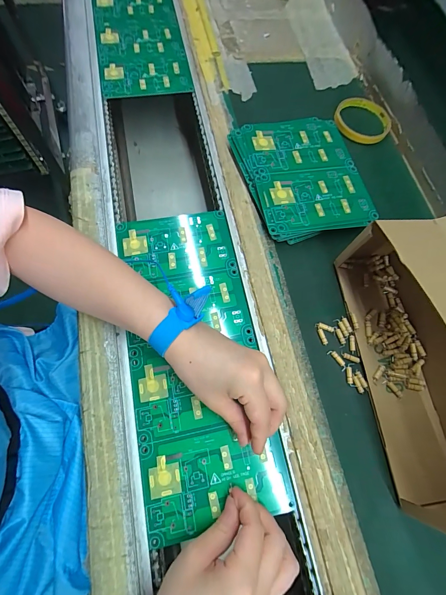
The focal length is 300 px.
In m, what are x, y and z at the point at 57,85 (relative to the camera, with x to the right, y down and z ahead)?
(-0.865, -1.106, 1.543)

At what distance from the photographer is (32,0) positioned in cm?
192.2

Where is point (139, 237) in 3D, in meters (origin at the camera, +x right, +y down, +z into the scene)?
(-0.103, -0.074, 0.364)

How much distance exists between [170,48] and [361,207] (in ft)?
1.381

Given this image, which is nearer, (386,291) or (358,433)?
(358,433)

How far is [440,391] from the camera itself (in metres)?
0.304

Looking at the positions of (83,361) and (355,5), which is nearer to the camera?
(83,361)

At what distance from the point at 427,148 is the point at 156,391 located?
18.12 inches

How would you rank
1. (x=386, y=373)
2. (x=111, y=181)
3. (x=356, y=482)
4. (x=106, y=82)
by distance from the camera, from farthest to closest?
(x=106, y=82), (x=111, y=181), (x=386, y=373), (x=356, y=482)

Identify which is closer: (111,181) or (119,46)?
(111,181)

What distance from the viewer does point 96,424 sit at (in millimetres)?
281

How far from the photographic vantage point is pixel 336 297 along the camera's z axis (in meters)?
0.345

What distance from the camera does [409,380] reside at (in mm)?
308

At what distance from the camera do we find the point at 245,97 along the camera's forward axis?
45.0 cm

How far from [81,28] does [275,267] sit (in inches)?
20.49

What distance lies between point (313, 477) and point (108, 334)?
245 millimetres

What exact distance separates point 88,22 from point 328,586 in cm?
82.2

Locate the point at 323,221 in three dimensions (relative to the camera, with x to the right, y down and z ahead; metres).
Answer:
(0.122, -0.091, 0.357)

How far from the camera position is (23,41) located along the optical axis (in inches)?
47.15

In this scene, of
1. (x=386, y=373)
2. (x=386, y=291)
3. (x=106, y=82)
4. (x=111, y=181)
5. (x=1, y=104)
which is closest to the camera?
(x=386, y=373)

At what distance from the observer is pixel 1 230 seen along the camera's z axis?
0.255m

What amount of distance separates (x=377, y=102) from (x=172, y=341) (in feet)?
1.601

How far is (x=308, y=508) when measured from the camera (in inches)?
10.79
